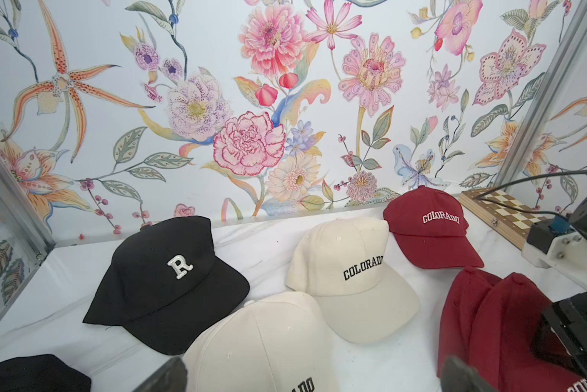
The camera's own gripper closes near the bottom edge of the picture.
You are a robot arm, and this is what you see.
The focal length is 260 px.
**How far does the cream fabric cap @ (269, 351) sit from the gripper fingertips? No need to be exact. Reply in plain English.**
The Euclidean distance from the gripper fingertips to the cream fabric cap @ (269, 351) is 19 centimeters.

